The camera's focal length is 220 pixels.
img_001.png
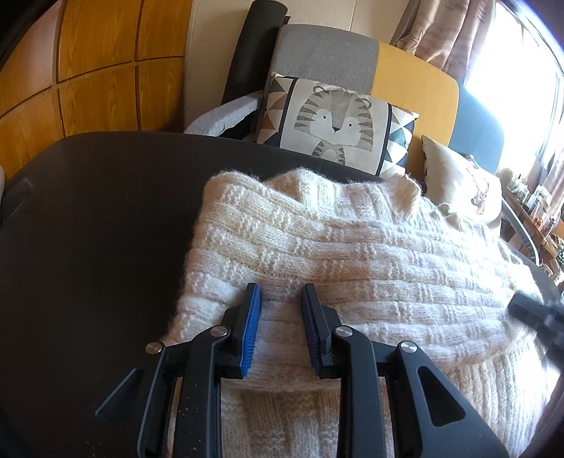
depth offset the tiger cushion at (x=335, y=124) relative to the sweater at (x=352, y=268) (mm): 454
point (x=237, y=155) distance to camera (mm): 275
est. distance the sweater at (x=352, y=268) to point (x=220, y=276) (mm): 78
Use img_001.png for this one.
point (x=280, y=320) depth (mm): 112
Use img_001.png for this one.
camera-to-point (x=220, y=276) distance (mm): 115
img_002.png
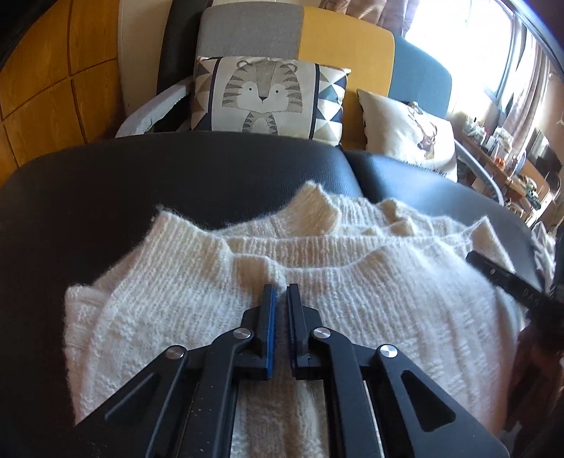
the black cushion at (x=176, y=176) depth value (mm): 221
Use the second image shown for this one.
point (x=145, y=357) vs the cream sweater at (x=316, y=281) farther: cream sweater at (x=316, y=281)
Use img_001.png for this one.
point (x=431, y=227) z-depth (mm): 183
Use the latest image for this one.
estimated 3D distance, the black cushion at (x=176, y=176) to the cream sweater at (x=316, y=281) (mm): 193
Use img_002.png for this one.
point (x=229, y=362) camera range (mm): 62
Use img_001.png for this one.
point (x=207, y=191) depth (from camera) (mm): 145
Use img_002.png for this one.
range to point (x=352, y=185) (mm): 252
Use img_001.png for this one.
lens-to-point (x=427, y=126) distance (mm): 596
